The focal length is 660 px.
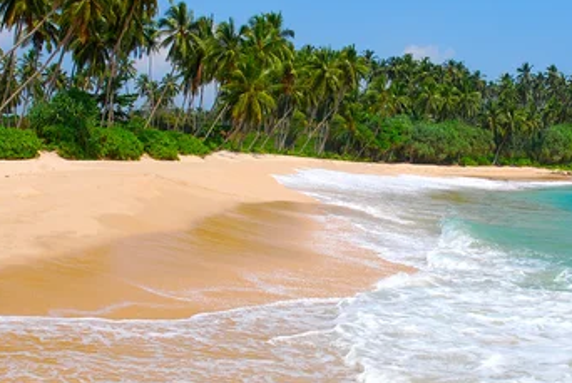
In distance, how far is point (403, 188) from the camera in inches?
1534

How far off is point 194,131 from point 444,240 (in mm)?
43619

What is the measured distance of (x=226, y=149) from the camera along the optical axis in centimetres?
5246

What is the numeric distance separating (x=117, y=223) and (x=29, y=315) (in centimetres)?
621

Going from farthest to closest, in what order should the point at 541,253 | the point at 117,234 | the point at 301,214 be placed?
1. the point at 301,214
2. the point at 541,253
3. the point at 117,234

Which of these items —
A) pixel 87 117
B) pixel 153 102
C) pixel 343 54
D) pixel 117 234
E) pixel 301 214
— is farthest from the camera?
pixel 153 102

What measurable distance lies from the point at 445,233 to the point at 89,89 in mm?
46337

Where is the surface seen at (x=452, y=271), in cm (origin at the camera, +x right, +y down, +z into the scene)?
(314, 151, 1219)

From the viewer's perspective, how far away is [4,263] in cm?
947

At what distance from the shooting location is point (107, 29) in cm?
4017

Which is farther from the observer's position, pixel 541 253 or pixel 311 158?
pixel 311 158

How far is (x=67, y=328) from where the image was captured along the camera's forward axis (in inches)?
284

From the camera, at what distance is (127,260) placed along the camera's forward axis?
425 inches

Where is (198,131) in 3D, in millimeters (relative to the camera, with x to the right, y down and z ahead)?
(-7095, -4918, 55533)

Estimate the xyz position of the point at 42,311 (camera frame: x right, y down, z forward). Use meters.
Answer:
(-2.72, 1.36, 7.75)

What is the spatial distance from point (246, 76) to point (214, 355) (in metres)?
41.2

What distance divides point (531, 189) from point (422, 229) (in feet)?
106

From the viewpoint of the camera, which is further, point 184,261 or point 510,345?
point 184,261

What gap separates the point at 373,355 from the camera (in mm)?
7036

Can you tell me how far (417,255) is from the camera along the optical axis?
554 inches

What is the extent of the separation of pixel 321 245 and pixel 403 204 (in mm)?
13456

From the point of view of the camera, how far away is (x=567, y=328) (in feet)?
27.0

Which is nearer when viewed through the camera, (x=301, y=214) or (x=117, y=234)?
(x=117, y=234)
